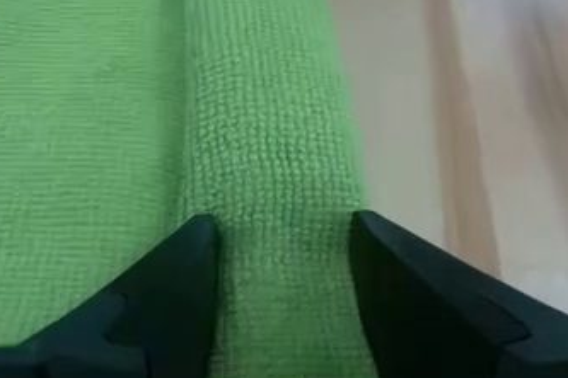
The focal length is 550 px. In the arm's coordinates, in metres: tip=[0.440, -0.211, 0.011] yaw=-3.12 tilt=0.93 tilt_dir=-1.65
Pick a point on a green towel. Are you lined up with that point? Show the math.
Green towel: at (43, 84)
Going straight down, the gripper lands at: (275, 245)
Gap right in the image ≈ -0.056 m
Gap up in the image ≈ 0.046 m
Image right, in the arm's axes = (cos(yaw), sin(yaw)) = (cos(-3.12), sin(-3.12)) = (-1.000, -0.022)
Image up, in the arm's axes = (-sin(yaw), cos(yaw)) = (0.022, -1.000)
Move = gap right × image right + gap up × image up = -0.056 × (-1.000, -0.022) + 0.046 × (0.022, -1.000) = (0.057, -0.045) m
Goal = tip + move = (0.440, -0.211) + (0.057, -0.045) = (0.497, -0.256) m
Distance to move = √(0.057² + (-0.045)²) = 0.073 m
Lined up (within 0.02 m)? 0.073 ≥ 0.02, so no
